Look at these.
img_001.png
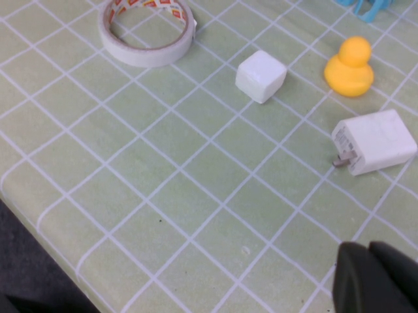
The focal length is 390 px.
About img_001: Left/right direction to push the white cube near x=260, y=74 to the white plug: right.
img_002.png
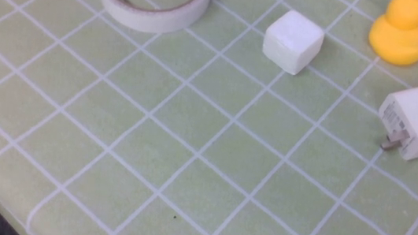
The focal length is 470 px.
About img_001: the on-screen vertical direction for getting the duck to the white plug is down
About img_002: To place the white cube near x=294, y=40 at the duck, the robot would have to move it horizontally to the right in the image.
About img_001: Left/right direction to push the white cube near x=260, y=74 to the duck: right.
